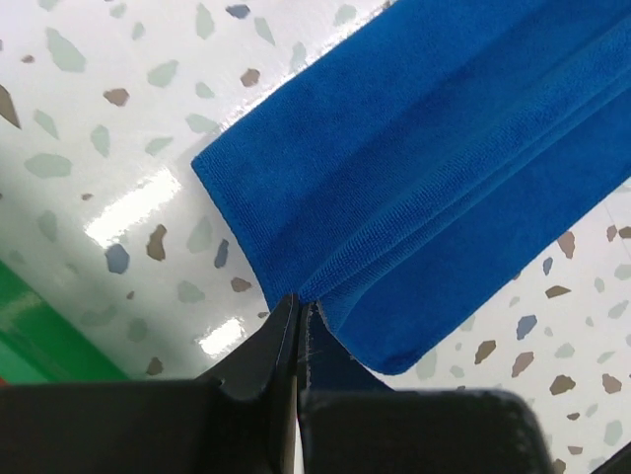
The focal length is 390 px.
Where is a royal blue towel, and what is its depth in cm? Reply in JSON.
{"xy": [392, 185], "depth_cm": 18.9}
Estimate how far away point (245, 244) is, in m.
0.189
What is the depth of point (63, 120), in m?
0.185
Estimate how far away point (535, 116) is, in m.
0.158
